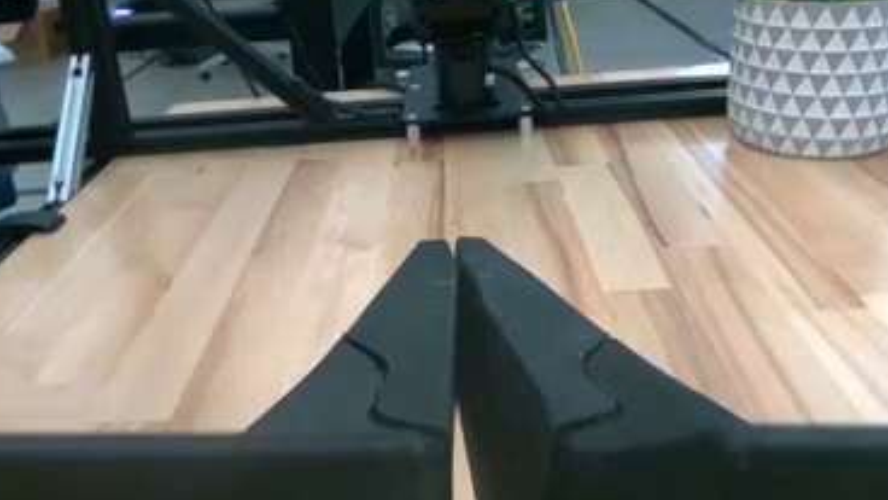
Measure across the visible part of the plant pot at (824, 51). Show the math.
Physical size: about 12.0 cm
Edges: (822, 3), (822, 155)
Apparent size = 155 - 3 = 152 px
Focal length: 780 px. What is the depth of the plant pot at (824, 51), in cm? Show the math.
Distance from the camera = focal length * physical size / apparent size = 780 * 12.0 / 152 = 61.6 cm
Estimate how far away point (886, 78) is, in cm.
59.7
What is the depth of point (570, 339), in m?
0.07
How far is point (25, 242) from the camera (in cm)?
61.9
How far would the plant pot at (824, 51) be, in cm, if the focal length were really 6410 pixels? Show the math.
Distance from the camera = focal length * physical size / apparent size = 6410 * 12.0 / 152 = 506.1 cm
